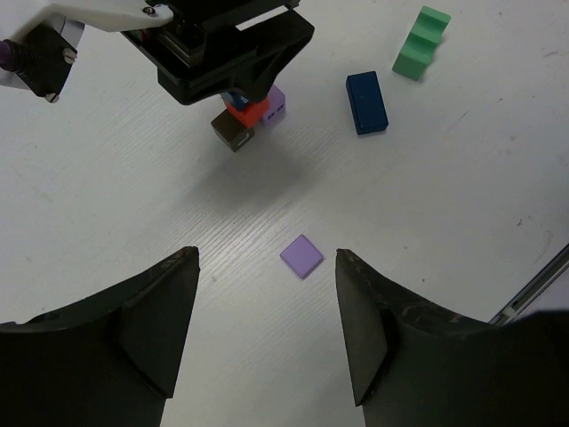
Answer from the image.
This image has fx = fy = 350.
1. Would lining up on the flat lilac block at <302, 256> mean heading right? Reply YES or NO.
YES
2. Sideways adjustment for the long blue block at <367, 102> in meters? Use signs: + is right.
0.093
3. Please estimate how far the long blue block at <367, 102> lies ahead of the gripper tips along its pointing axis. [meters]
0.227
4. What advance is still needed to bring the fingertips level with the flat lilac block at <302, 256> in meters?
0.097
5. Is the green stepped block at <422, 43> to the gripper's left or to its right?
right
6. How far is it, along the gripper's heading, from the fingertips to the green stepped block at <422, 43> in meters?
0.270
